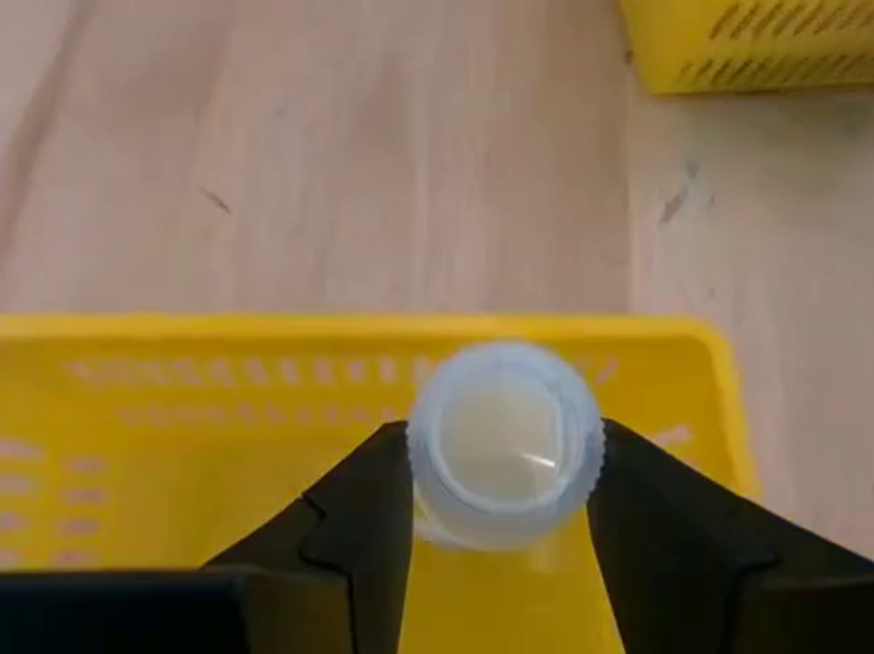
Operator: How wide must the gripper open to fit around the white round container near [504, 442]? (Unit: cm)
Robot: The true width of the white round container near [504, 442] is 3.0 centimeters.
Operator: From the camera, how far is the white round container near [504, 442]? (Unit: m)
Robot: The camera sees the white round container near [504, 442] at a depth of 0.094 meters.
